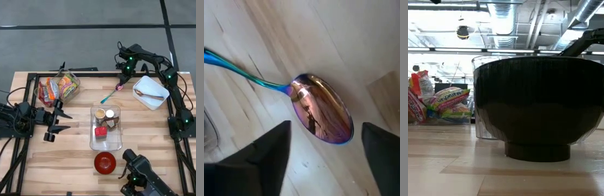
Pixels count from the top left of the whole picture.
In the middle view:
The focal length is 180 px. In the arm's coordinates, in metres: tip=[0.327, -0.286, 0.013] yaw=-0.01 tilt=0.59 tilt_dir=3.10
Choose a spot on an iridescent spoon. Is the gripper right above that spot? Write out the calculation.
Iridescent spoon: at (321, 115)
Where the gripper would land: (328, 128)
Error right in the picture ≈ -0.005 m
Error up in the picture ≈ 0.007 m
Picture right, in the arm's axes = (cos(yaw), sin(yaw)) = (cos(-0.01), sin(-0.01)) = (1.000, -0.010)
Picture up, in the arm's axes = (-sin(yaw), cos(yaw)) = (0.010, 1.000)
Move = error right × picture right + error up × picture up = -0.005 × (1.000, -0.010) + 0.007 × (0.010, 1.000) = (-0.005, 0.007) m
Target = tip + move = (0.327, -0.286) + (-0.005, 0.007) = (0.322, -0.279) m
Length of the move = √((-0.005)² + 0.007²) = 0.009 m
Lined up (within 0.02 m)? 0.009 < 0.02, so yes
